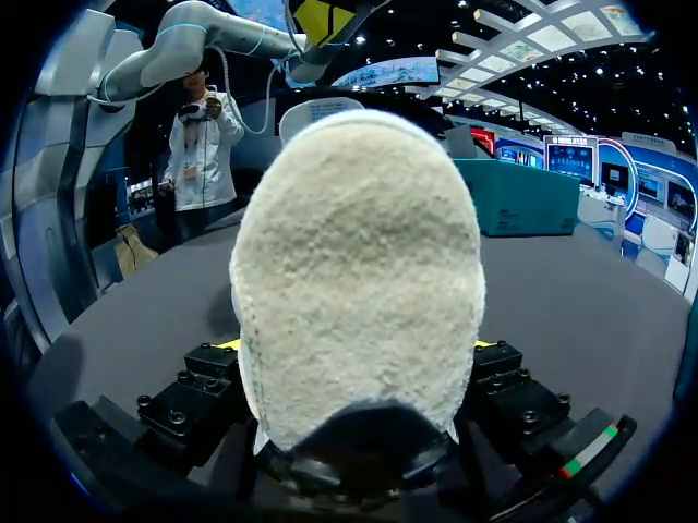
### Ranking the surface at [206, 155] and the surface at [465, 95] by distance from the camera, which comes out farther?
The surface at [465, 95]

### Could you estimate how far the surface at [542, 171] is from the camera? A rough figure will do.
320mm

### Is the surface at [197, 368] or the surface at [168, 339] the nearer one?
The surface at [197, 368]

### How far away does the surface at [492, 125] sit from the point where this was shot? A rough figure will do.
4800mm

